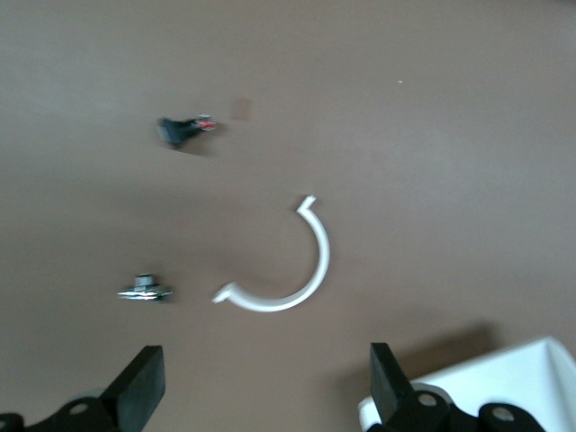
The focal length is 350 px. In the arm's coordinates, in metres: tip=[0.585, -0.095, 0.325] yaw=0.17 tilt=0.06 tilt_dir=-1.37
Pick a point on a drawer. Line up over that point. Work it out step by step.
Drawer: at (522, 373)
Going straight down, the gripper lands at: (283, 230)
Error right in the picture ≈ 0.295 m
Error up in the picture ≈ -0.173 m
Picture right, in the arm's axes = (cos(yaw), sin(yaw)) = (cos(0.17), sin(0.17)) = (0.986, 0.169)
Picture up, in the arm's axes = (-sin(yaw), cos(yaw)) = (-0.169, 0.986)
Move = error right × picture right + error up × picture up = 0.295 × (0.986, 0.169) + (-0.173) × (-0.169, 0.986) = (0.320, -0.121) m
Goal = tip + move = (0.585, -0.095) + (0.320, -0.121) = (0.905, -0.216) m
Length of the move = √(0.320² + (-0.121)²) = 0.342 m
Lined up to begin with (within 0.02 m)? 0.342 ≥ 0.02, so no
